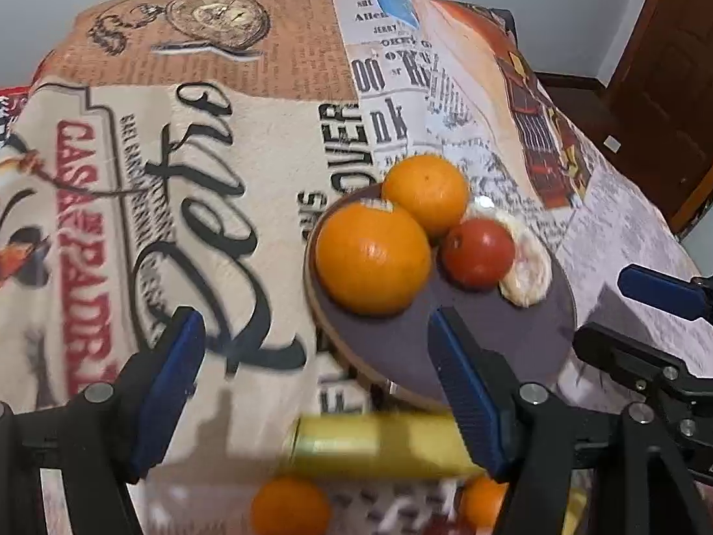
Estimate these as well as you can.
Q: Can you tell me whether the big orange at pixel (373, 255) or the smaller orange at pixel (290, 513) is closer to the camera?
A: smaller orange
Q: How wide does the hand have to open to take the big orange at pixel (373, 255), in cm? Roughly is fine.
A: 6
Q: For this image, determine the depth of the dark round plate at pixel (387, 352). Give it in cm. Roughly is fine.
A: 21
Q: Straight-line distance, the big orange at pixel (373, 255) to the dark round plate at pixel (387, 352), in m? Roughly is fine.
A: 0.06
